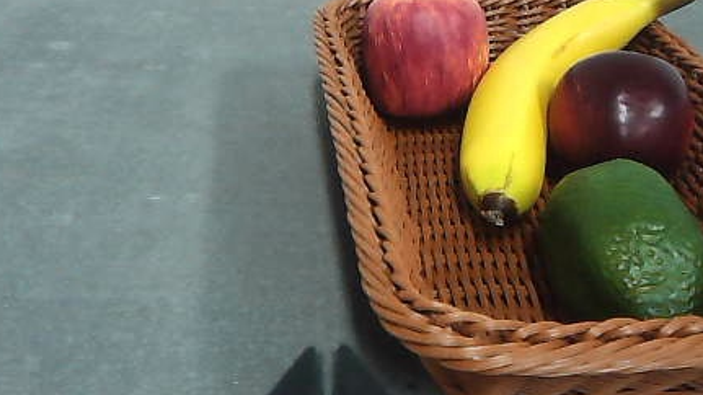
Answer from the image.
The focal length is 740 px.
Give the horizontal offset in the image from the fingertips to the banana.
Right by 10 cm.
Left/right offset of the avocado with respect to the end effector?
Right by 10 cm.
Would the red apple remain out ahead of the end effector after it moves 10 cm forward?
Yes.
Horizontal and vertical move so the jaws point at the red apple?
Right by 5 cm; up by 1 cm.
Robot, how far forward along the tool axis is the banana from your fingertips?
~25 cm.
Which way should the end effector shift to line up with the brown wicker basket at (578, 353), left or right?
Right.
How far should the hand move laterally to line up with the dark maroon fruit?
Right by 13 cm.
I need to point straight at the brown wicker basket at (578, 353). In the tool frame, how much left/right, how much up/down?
Right by 7 cm; down by 4 cm.
